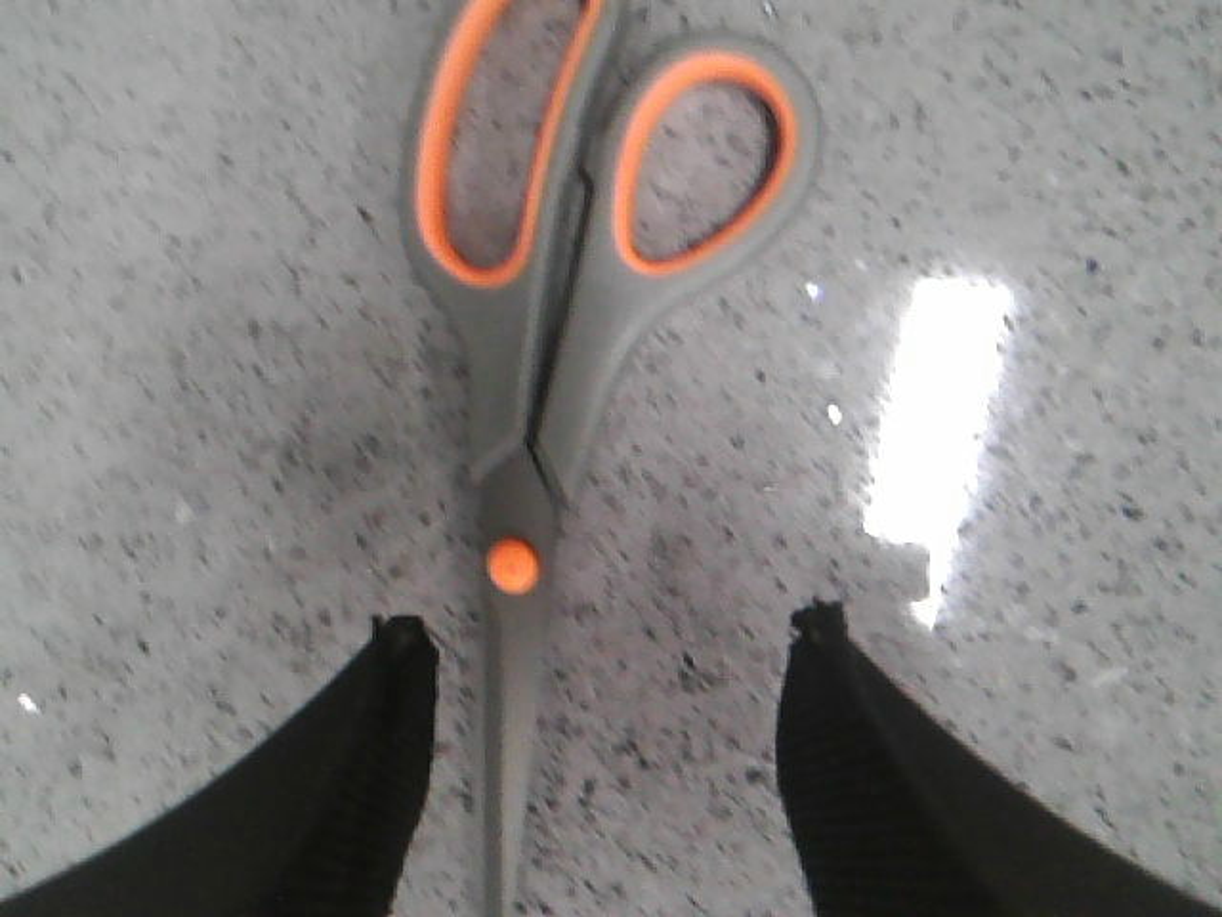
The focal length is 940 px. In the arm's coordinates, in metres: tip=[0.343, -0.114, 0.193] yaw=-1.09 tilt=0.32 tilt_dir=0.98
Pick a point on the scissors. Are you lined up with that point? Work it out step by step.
Scissors: pixel (548, 319)
Going straight down, the gripper lands at: (659, 551)
Error right in the picture ~ -0.024 m
Error up in the picture ~ 0.046 m
Picture right, in the arm's axes = (cos(yaw), sin(yaw)) = (cos(-1.09), sin(-1.09)) = (0.462, -0.887)
Picture up, in the arm's axes = (-sin(yaw), cos(yaw)) = (0.887, 0.462)
Move = error right * picture right + error up * picture up = -0.024 * (0.462, -0.887) + 0.046 * (0.887, 0.462) = (0.030, 0.043) m
Target = tip + move = (0.343, -0.114) + (0.030, 0.043) = (0.373, -0.071) m
Length of the move = sqrt(0.030**2 + 0.043**2) = 0.052 m
Lined up (within 0.02 m)? 0.052 >= 0.02, so no
